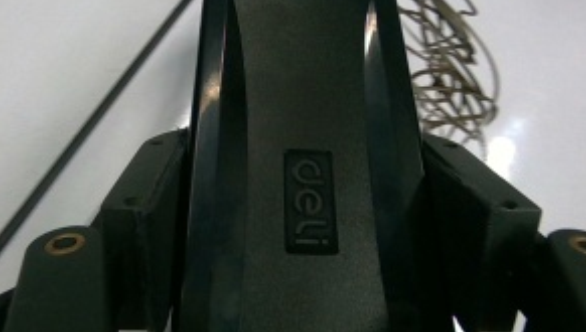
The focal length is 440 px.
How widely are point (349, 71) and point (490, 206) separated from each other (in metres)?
0.038

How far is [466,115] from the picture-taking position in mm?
136

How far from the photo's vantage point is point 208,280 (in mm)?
71

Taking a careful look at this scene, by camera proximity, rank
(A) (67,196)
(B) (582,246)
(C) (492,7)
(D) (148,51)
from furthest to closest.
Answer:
(C) (492,7)
(D) (148,51)
(A) (67,196)
(B) (582,246)

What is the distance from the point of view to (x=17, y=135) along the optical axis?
0.396 feet

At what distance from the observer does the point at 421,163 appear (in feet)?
0.274

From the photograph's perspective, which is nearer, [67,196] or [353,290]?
[353,290]

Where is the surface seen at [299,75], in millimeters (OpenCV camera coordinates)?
(1, -19, 88)

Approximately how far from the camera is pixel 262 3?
0.096m

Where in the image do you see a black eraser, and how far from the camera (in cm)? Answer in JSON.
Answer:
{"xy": [301, 159], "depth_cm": 8.1}

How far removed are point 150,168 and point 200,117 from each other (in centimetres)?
1.4

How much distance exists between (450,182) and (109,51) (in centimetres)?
11.2

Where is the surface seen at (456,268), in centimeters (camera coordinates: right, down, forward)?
(2.6, 1.7, 7.4)

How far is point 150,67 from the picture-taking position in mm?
132

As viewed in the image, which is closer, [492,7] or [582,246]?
[582,246]

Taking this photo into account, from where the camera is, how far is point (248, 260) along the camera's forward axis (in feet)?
0.238

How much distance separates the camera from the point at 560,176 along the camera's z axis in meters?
0.132
